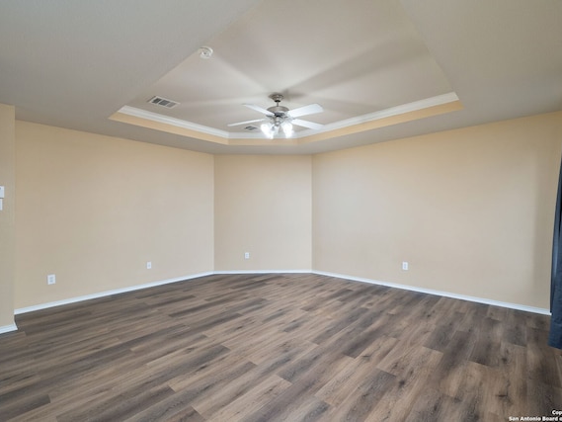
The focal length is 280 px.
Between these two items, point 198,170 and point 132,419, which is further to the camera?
point 198,170

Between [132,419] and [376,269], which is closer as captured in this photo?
[132,419]

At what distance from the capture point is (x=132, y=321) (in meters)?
3.21

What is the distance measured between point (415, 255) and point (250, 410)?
11.7 feet

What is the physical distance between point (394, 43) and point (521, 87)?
1420 mm

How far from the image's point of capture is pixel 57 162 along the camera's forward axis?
375cm

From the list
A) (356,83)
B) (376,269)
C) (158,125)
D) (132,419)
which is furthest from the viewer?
(376,269)

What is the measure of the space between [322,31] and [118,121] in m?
2.82

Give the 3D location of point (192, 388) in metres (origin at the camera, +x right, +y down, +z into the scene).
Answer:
(-0.66, 1.31, 2.02)

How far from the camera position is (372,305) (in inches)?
148

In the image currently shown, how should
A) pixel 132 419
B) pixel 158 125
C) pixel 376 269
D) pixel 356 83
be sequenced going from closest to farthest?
pixel 132 419 < pixel 356 83 < pixel 158 125 < pixel 376 269

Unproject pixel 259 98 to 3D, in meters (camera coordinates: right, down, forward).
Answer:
(-0.27, -1.38, 3.38)

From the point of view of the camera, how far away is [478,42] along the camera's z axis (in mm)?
1934

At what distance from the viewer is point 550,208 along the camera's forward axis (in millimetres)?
3391

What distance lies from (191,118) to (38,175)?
6.97 ft

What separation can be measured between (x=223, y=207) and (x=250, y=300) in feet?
7.61

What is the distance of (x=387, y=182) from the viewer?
4.71m

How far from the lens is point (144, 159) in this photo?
4.62 meters

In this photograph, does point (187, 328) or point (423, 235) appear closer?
point (187, 328)

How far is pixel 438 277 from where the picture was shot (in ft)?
13.9

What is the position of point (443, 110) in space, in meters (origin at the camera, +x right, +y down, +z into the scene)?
(1.98, -1.22, 3.38)

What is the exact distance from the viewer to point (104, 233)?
13.7ft

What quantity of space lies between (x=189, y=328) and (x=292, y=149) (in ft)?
11.7
